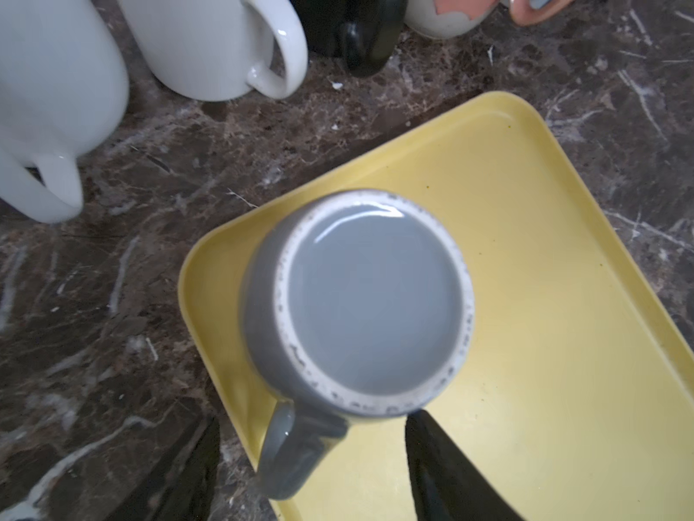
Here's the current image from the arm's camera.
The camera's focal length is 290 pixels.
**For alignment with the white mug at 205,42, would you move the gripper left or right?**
Left

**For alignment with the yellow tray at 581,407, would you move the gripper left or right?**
Right

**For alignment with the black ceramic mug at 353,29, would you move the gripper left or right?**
Right

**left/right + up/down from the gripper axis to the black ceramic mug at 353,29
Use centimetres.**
Right: 2.7 centimetres, then up: 12.6 centimetres

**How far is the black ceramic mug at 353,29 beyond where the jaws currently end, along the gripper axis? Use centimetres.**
15.3 centimetres

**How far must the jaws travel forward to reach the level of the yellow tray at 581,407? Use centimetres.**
6.4 centimetres

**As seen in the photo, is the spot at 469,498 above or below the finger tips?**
Below

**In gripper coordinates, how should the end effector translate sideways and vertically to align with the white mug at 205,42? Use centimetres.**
Left: 5.1 centimetres, then up: 11.4 centimetres

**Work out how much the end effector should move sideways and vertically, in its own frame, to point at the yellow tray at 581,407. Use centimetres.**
Right: 17.4 centimetres, then down: 7.4 centimetres

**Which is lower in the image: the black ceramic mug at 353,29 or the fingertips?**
The fingertips

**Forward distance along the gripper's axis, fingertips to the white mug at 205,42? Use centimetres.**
11.3 centimetres

